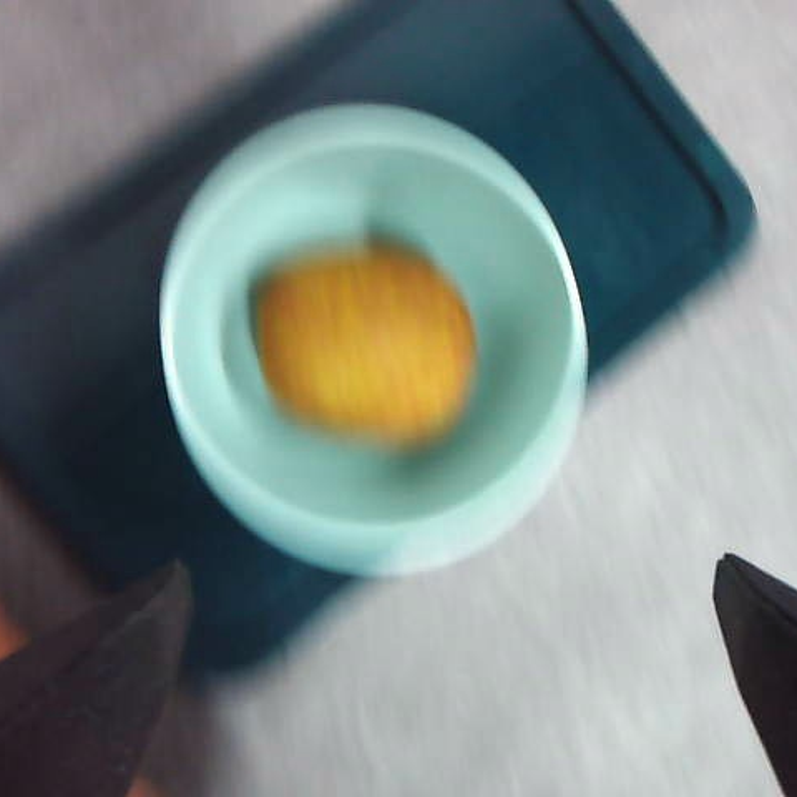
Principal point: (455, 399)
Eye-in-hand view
Using a camera-centered coordinate system with x right, y down, z forward, where is the brownish-orange fruit, in millimetres?
=> (-26, -18, 226)
